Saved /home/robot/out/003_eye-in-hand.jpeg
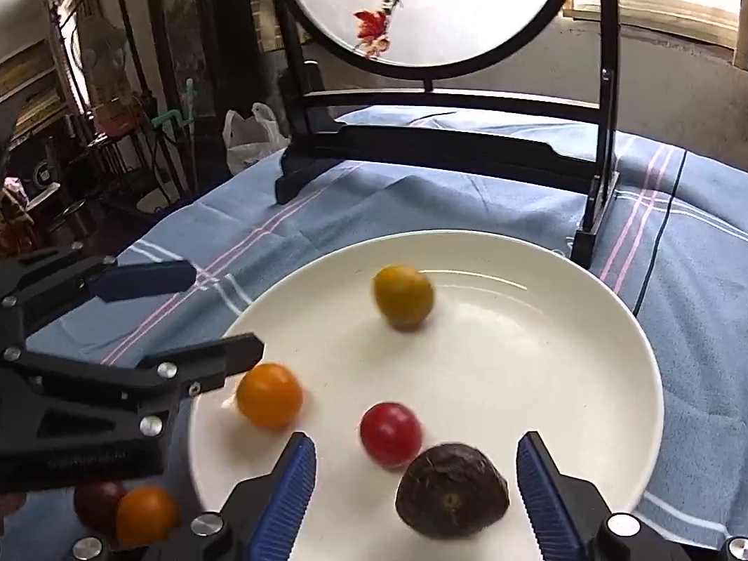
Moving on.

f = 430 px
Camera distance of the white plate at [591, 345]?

24.0 centimetres

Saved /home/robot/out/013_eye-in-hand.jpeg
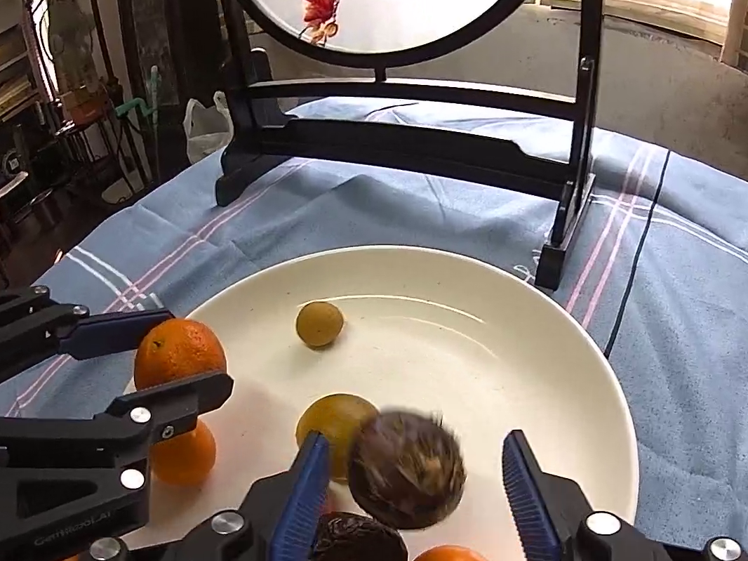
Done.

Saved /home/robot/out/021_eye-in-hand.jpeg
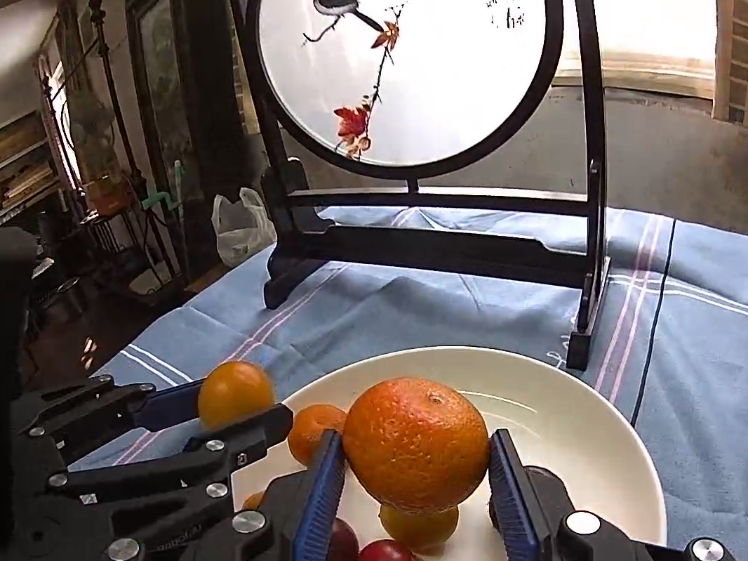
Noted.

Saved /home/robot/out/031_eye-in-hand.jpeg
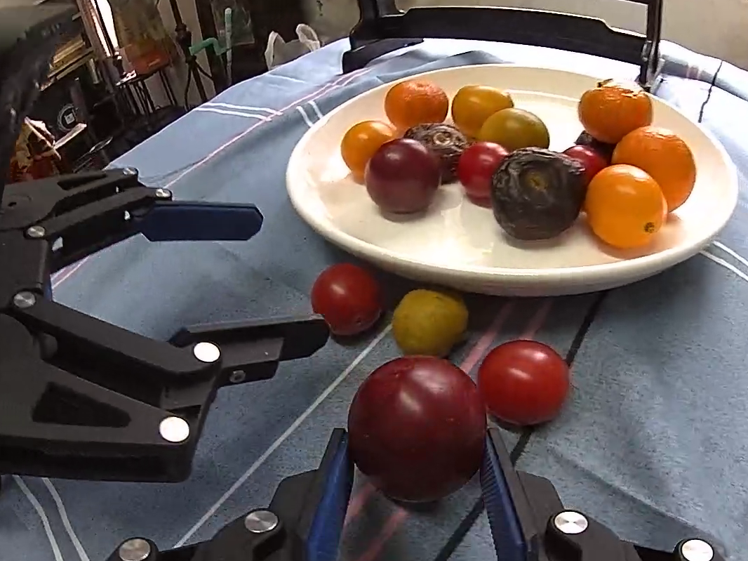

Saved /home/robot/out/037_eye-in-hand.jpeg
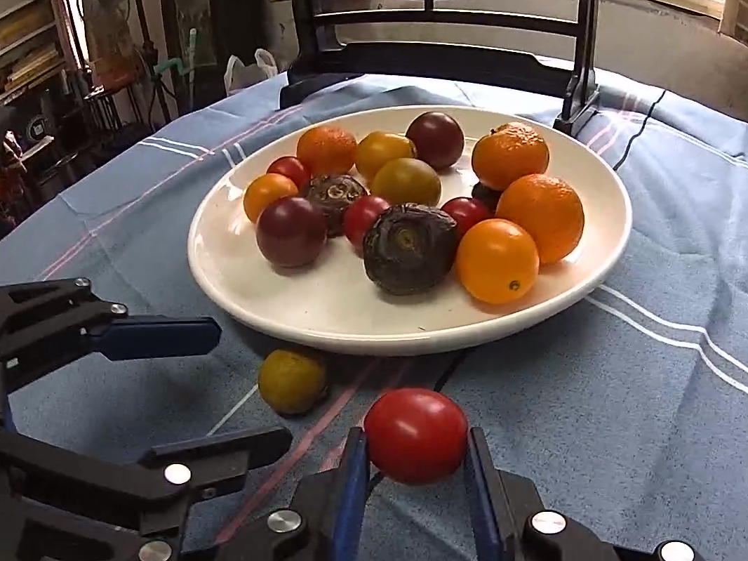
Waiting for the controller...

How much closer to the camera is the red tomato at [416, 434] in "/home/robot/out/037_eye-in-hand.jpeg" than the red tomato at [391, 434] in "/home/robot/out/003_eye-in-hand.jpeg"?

8.3 centimetres

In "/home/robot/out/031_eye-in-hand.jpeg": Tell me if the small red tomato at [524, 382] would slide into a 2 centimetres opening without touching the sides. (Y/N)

N

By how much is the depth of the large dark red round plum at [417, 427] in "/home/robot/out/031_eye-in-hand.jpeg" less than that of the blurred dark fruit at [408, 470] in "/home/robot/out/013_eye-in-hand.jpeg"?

3.2 centimetres

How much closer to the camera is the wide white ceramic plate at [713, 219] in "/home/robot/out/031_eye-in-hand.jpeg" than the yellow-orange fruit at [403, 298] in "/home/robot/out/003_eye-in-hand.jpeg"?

11.1 centimetres

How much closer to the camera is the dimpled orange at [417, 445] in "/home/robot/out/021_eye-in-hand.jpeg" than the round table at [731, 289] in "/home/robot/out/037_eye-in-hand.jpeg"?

10.5 centimetres

